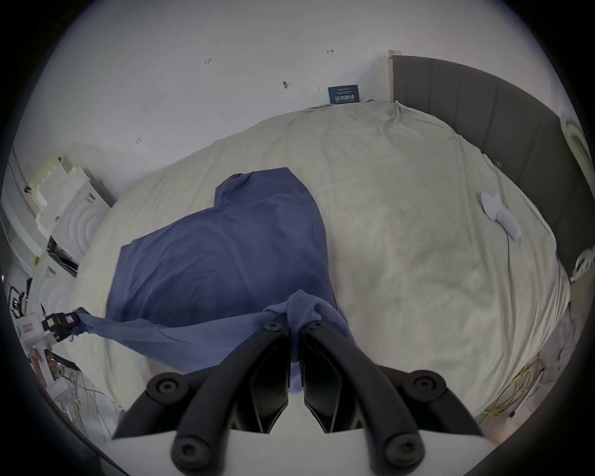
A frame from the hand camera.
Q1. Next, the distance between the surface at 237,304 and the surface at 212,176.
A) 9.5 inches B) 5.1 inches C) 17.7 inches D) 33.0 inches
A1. C

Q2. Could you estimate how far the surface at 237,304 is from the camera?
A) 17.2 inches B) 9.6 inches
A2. B

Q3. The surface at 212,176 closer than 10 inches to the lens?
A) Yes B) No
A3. B

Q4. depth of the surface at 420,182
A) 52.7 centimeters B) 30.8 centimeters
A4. B

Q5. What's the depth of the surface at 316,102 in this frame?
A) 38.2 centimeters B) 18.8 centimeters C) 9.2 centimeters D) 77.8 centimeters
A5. D

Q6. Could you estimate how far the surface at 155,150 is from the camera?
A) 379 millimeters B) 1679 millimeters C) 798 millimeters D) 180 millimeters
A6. C

